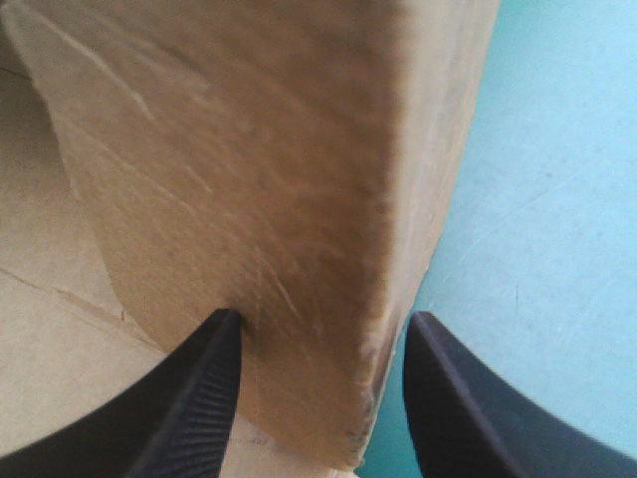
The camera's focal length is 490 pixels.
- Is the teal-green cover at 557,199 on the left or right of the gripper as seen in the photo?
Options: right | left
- right
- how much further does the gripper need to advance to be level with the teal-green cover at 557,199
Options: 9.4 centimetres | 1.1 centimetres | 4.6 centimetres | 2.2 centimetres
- 9.4 centimetres
